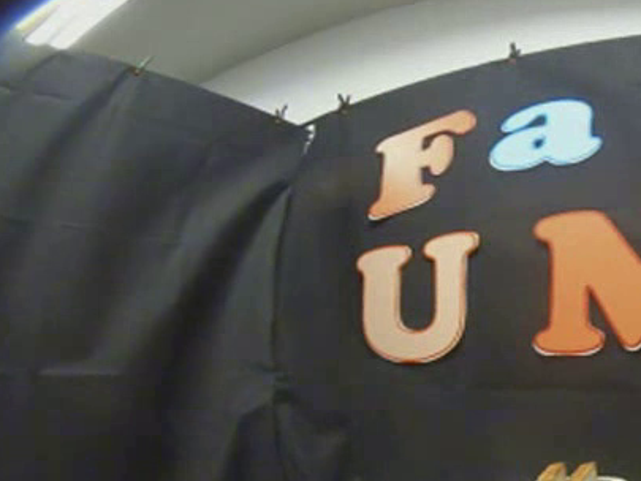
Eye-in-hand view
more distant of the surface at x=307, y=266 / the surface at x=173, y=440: The surface at x=307, y=266
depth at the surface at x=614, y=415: 64.9 cm
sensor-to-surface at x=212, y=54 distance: 219.9 cm
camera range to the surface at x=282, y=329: 125.7 cm
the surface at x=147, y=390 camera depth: 99.2 cm
